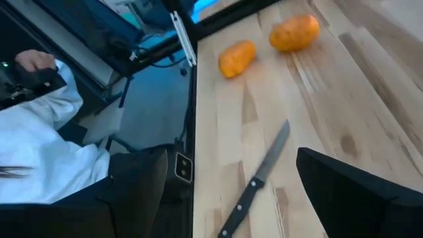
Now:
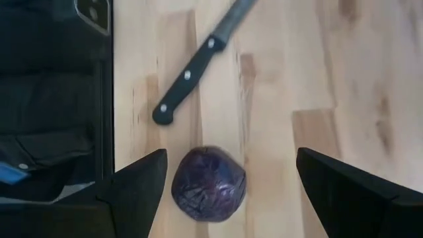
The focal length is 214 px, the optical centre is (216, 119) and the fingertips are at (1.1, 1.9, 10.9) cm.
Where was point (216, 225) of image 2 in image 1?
out of view
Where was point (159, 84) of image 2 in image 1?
[222, 215]
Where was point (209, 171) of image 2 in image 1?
out of view
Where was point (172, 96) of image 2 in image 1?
[230, 223]
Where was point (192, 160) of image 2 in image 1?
out of view
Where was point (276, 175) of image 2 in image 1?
out of view
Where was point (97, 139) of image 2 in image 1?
out of view
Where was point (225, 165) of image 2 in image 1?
out of view
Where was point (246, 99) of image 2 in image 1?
[284, 223]
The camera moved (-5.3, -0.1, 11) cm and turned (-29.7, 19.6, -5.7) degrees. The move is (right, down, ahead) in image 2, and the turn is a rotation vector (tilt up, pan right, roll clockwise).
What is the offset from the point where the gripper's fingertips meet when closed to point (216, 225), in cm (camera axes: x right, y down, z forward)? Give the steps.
Same point in image 1: out of view, so can't triangulate
Depth by eye ≈ 20.7 cm
Right of the camera = (x - centre x) × depth / focal length = (216 - 216) × 20.7 / 214 = 0.0 cm
Down from the camera = (y - centre y) × depth / focal length = (225 - 119) × 20.7 / 214 = 10.3 cm
Offset = (right, down, depth) - fingertips = (0.0, 10.3, 20.7) - (1.1, 1.9, 10.9) = (-1.1, 8.4, 9.8) cm
If I closed now, would that point be between the fingertips? no
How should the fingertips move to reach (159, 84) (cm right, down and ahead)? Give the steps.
Same point in image 1: (222, 215)
Lens distortion: small
With the camera's turn undone = (222, 215) rotated by (29.7, -19.6, 5.7) degrees = (144, 96)
Disparity in x = 144 - 159 = -15 px
Pixels from centre = 144 - 216 = -72 px
Depth = (focal length × move right - pixels from centre × move ahead) / disparity = (214 × (-5.3) - (-72) × 11) / (-15) = (-1134.2 - (-792)) / (-15) = -342.2 / (-15) = 22.8 cm
Right of the camera = (x - centre x) × depth / focal length = (159 - 216) × 22.8 / 214 = -6.1 cm
Down from the camera = (y - centre y) × depth / focal length = (84 - 119) × 22.8 / 214 = -3.7 cm
Offset = (right, down, depth) - fingertips = (-6.1, -3.7, 22.8) - (1.1, 1.9, 10.9) = (-7.2, -5.6, 11.9) cm
If I closed now, would that point be between the fingertips? no
